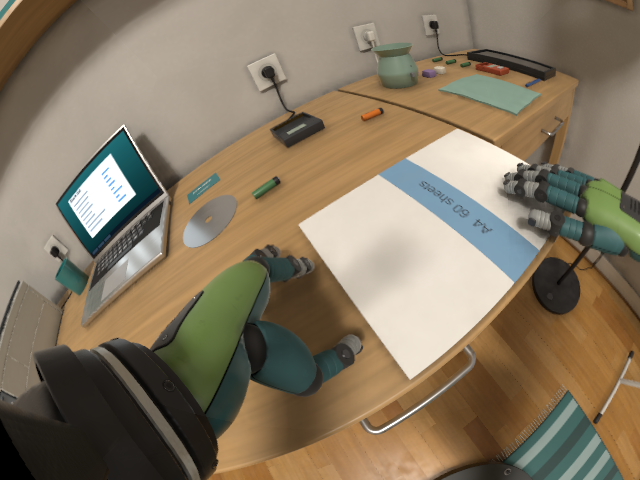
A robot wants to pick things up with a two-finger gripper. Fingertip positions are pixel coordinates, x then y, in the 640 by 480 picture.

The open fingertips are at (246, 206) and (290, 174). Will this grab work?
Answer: Yes

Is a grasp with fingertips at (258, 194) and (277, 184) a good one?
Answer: No

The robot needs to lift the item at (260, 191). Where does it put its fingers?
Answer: [[250, 200], [286, 179]]

